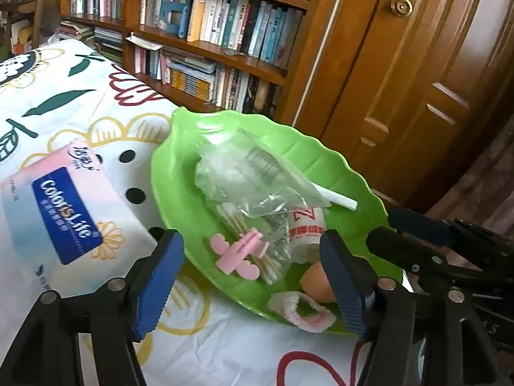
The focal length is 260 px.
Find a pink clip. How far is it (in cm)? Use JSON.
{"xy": [234, 255], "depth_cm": 17.3}
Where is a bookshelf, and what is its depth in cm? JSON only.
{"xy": [319, 9], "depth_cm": 59.6}
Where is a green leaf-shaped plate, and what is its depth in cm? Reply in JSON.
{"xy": [181, 202], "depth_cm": 19.3}
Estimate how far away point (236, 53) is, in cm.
82.8
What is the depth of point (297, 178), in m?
0.212
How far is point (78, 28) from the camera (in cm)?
106.0
